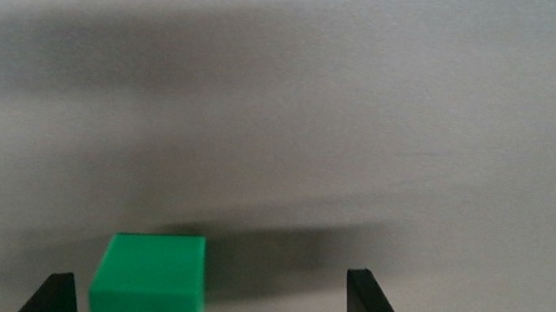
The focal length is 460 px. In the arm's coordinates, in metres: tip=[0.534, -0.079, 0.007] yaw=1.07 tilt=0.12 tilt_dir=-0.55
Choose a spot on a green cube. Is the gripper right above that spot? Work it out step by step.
Green cube: at (146, 291)
Where the gripper would land: (214, 257)
Offset right in the image ~ -0.020 m
Offset up in the image ~ 0.009 m (measured in the arm's xy plane; from this camera angle, the point appears below the landing spot)
Image right, in the arm's axes = (cos(yaw), sin(yaw)) = (cos(1.07), sin(1.07)) = (0.480, 0.877)
Image up, in the arm's axes = (-sin(yaw), cos(yaw)) = (-0.877, 0.480)
Move = offset right * image right + offset up * image up = -0.020 * (0.480, 0.877) + 0.009 * (-0.877, 0.480) = (-0.017, -0.013) m
Target = tip + move = (0.534, -0.079) + (-0.017, -0.013) = (0.517, -0.092) m
Distance to move = sqrt((-0.017)**2 + (-0.013)**2) = 0.021 m
Lined up (within 0.02 m)? 0.021 >= 0.02, so no
